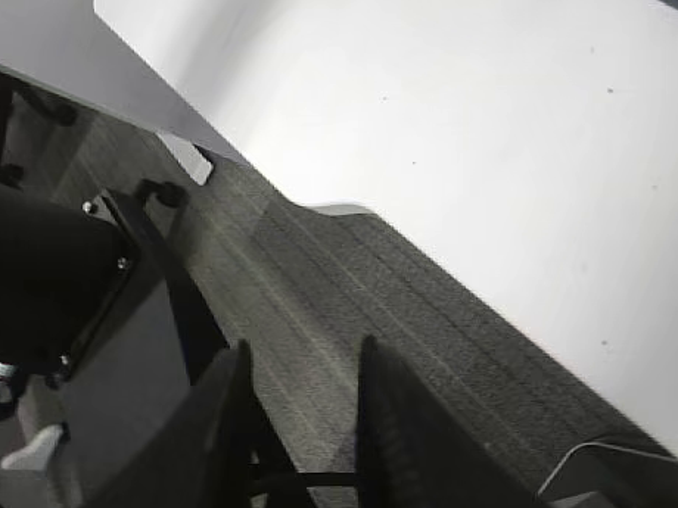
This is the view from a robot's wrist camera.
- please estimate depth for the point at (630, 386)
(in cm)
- 24.7 centimeters
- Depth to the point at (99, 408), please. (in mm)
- 450 millimeters
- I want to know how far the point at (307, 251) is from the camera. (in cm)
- 164.2 centimeters
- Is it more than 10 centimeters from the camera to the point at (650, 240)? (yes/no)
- yes
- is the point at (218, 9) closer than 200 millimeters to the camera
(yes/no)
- no
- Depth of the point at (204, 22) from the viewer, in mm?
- 529 millimeters
